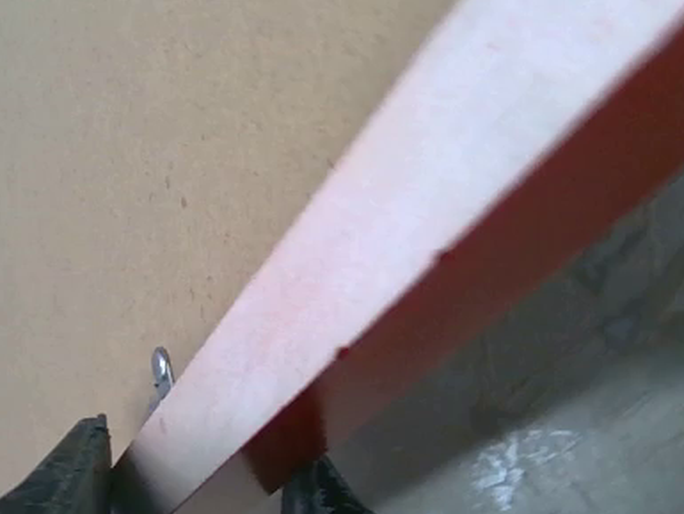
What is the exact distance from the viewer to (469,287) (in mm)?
93

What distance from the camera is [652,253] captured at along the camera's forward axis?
17.9cm

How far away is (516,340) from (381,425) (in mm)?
49

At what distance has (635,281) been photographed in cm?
18.1

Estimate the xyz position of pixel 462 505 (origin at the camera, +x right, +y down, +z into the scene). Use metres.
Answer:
(0.032, 0.067, 0.207)

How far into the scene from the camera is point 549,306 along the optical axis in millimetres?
193

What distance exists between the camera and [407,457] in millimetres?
217

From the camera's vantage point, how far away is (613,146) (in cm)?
7.9

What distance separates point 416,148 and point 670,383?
0.384 ft

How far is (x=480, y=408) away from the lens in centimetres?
20.4

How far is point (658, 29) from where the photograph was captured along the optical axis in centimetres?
6.9

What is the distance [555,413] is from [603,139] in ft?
0.418

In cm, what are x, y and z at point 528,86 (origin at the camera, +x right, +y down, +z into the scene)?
(1.7, -1.6, 7.6)

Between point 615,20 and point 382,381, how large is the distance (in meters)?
0.056

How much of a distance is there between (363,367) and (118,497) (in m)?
0.038

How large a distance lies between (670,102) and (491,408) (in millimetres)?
137

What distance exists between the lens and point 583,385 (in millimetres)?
187

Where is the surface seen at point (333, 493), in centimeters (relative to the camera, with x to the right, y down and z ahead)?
(-0.1, 3.4, 10.7)
